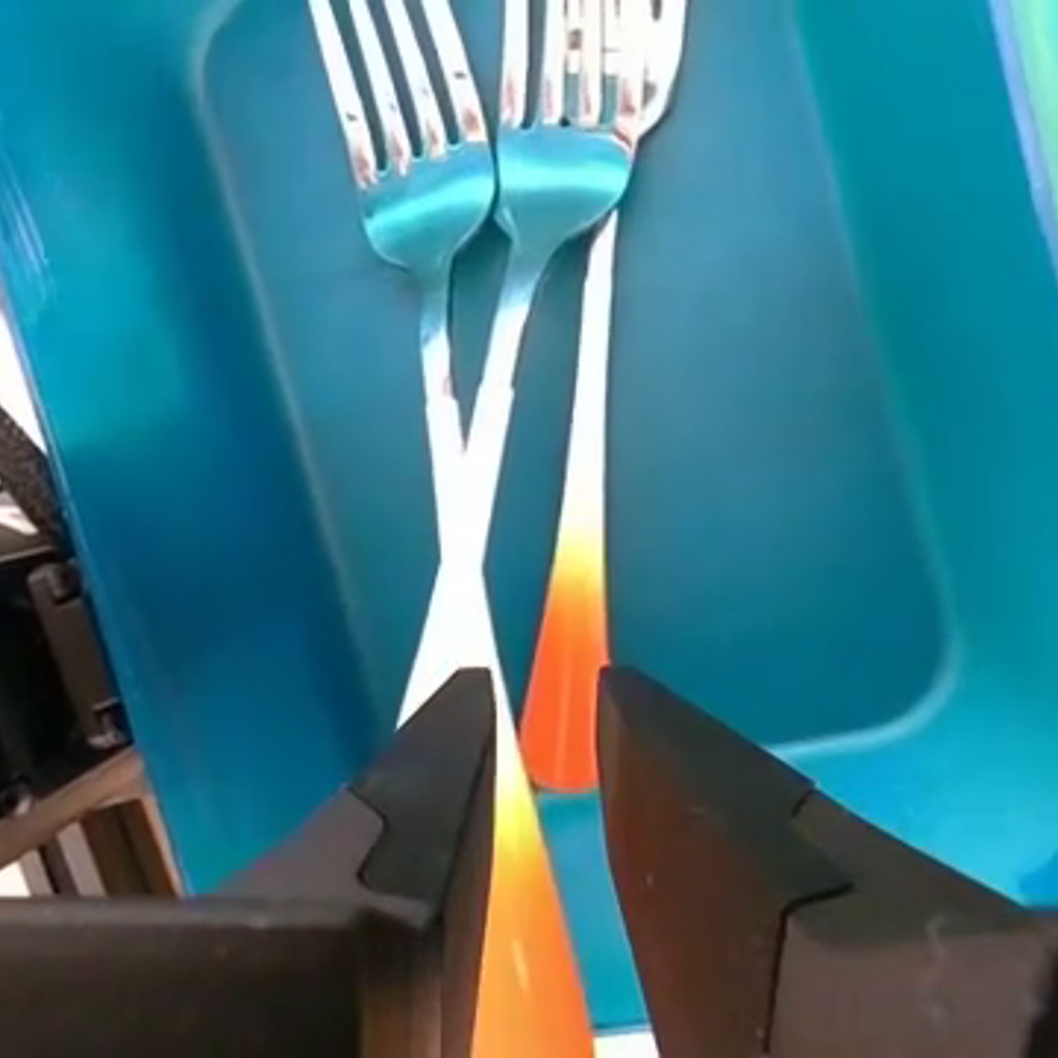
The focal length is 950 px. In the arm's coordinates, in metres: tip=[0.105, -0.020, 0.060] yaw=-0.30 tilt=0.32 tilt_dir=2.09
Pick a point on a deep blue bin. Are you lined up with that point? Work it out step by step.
Deep blue bin: at (886, 504)
Spot straight below the gripper: (598, 588)
Offset right in the image: about 0.049 m
Offset up in the image: about 0.016 m
Image right, in the arm's axes = (cos(yaw), sin(yaw)) = (cos(-0.30), sin(-0.30)) = (0.955, -0.296)
Image up, in the arm's axes = (-sin(yaw), cos(yaw)) = (0.296, 0.955)
Move = offset right * image right + offset up * image up = 0.049 * (0.955, -0.296) + 0.016 * (0.296, 0.955) = (0.052, 0.001) m
New position = tip + move = (0.105, -0.020) + (0.052, 0.001) = (0.157, -0.019) m
Distance to move = sqrt(0.052^2 + 0.001^2) = 0.052 m
Lined up (within 0.02 m)? 0.052 >= 0.02, so no
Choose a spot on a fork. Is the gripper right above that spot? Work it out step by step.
Fork: at (553, 636)
Spot straight below the gripper: (598, 588)
Offset right in the image: about -0.009 m
Offset up in the image: about -0.009 m
Image right, in the arm's axes = (cos(yaw), sin(yaw)) = (cos(-0.30), sin(-0.30)) = (0.955, -0.296)
Image up, in the arm's axes = (-sin(yaw), cos(yaw)) = (0.296, 0.955)
Move = offset right * image right + offset up * image up = -0.009 * (0.955, -0.296) + (-0.009) * (0.296, 0.955) = (-0.011, -0.006) m
New position = tip + move = (0.105, -0.020) + (-0.011, -0.006) = (0.094, -0.026) m
Distance to move = sqrt((-0.011)^2 + (-0.006)^2) = 0.013 m
Lined up (within 0.02 m)? 0.013 < 0.02, so yes
